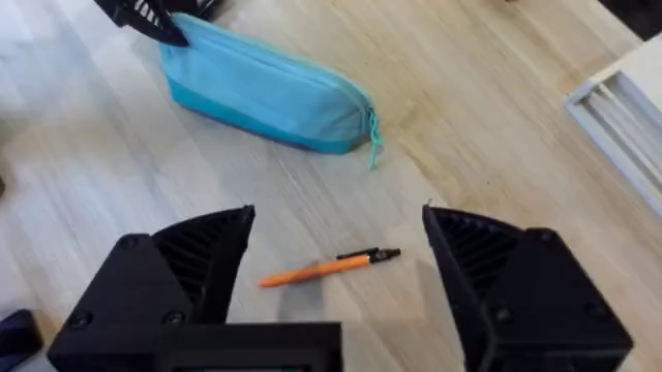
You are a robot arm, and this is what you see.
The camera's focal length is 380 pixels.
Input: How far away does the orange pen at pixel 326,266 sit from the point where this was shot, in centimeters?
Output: 38 centimeters
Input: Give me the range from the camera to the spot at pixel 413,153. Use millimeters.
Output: 417 millimeters
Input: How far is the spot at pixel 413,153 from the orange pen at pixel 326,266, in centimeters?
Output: 15 centimeters
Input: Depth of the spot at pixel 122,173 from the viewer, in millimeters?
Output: 419 millimeters
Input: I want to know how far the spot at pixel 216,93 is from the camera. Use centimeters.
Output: 40 centimeters
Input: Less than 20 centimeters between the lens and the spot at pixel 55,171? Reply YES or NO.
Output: NO
